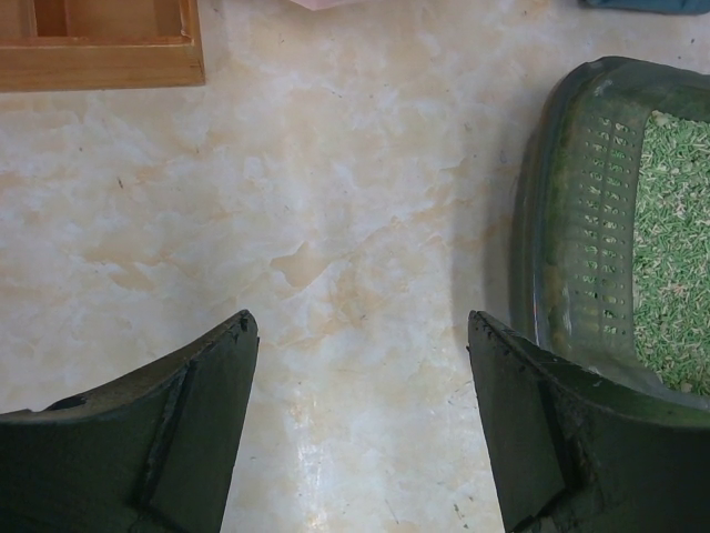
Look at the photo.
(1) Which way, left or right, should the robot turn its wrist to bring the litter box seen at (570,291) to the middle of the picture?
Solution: Right
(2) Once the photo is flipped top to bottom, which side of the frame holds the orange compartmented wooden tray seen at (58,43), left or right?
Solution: Left
